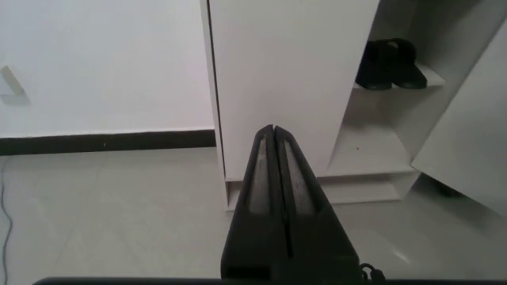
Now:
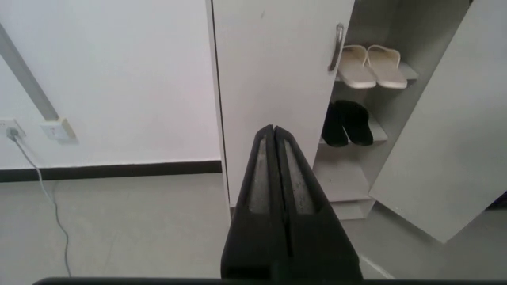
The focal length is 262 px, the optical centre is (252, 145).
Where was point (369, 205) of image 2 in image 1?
[408, 182]
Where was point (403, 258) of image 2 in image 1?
[457, 251]
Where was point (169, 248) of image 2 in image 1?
[145, 239]
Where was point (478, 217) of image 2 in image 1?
out of view
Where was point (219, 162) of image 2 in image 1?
[214, 132]
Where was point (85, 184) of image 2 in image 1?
[44, 160]
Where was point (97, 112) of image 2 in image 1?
[49, 57]
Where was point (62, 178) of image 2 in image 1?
[15, 153]
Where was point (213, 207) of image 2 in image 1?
[205, 186]
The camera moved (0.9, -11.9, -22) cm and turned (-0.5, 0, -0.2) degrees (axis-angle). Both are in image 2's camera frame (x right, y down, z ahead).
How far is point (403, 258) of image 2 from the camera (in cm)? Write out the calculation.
Same point in image 1: (457, 251)
Lens distortion: small
Corrected for the turn = (457, 251) rotated by (0.5, 0, 0.2) degrees = (456, 249)
Disparity in x = 456 - 403 = 53 px
Pixels from centre = 456 - 252 = 204 px
Depth = (focal length * move right - pixels from centre * move ahead) / disparity = (262 * 0.9 - 204 * (-22)) / 53 = (235.8 - (-4488)) / 53 = 4723.8 / 53 = 89.1 cm
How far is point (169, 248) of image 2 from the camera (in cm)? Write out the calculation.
Same point in image 1: (145, 239)
Lens distortion: small
Corrected for the turn = (145, 239) rotated by (0.5, 0, 0.2) degrees = (145, 236)
Disparity in x = 145 - 169 = -24 px
Pixels from centre = 145 - 252 = -107 px
Depth = (focal length * move right - pixels from centre * move ahead) / disparity = (262 * 0.9 - (-107) * (-22)) / (-24) = (235.8 - 2354) / (-24) = -2118.2 / (-24) = 88.3 cm
